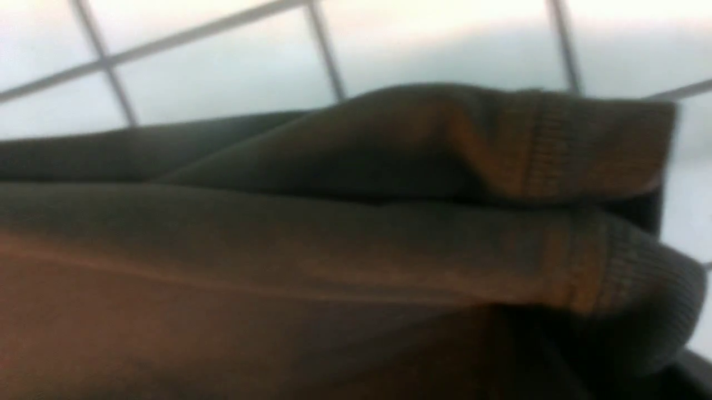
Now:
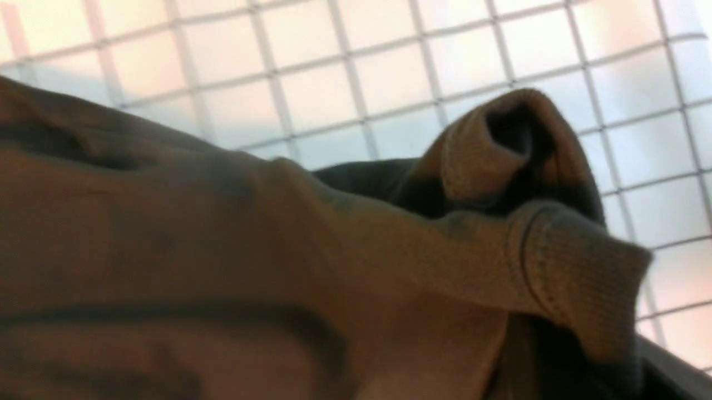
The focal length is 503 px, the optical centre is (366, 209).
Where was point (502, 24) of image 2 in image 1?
out of view
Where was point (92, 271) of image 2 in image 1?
out of view
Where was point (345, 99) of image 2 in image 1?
out of view
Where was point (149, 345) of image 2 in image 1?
out of view
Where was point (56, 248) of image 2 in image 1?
out of view
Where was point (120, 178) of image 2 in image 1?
out of view
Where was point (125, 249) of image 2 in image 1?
out of view
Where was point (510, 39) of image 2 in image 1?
out of view
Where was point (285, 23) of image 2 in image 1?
out of view
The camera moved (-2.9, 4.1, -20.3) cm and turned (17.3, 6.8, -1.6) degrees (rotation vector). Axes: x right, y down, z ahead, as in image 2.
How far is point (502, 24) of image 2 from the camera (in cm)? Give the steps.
In image 1: out of view, so can't triangulate
Depth ≈ 29.7 cm
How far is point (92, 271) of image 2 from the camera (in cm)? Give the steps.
In image 1: out of view, so can't triangulate
Depth ≈ 27.9 cm
